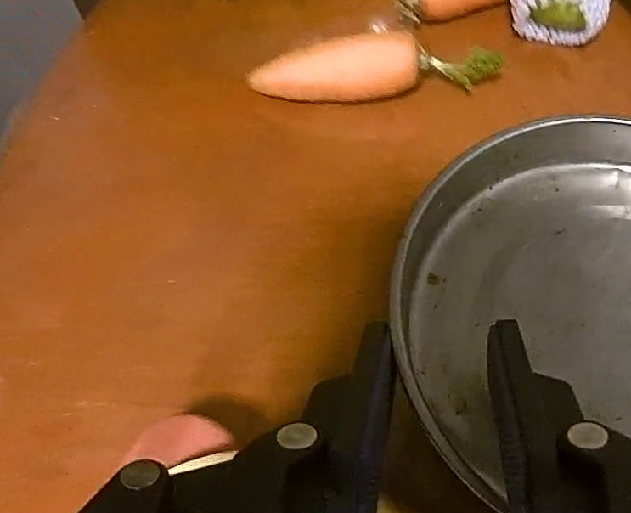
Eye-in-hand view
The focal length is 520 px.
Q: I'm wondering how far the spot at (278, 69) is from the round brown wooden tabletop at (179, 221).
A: 3.5 in
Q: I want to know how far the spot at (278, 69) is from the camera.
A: 9.9 in
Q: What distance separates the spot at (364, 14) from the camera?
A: 11.6 in
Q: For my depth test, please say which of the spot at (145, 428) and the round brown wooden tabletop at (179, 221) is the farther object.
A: the round brown wooden tabletop at (179, 221)
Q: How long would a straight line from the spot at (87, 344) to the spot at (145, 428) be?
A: 2.0 in
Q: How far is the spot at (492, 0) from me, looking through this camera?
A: 10.3 in
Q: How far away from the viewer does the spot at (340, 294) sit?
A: 8.1 in
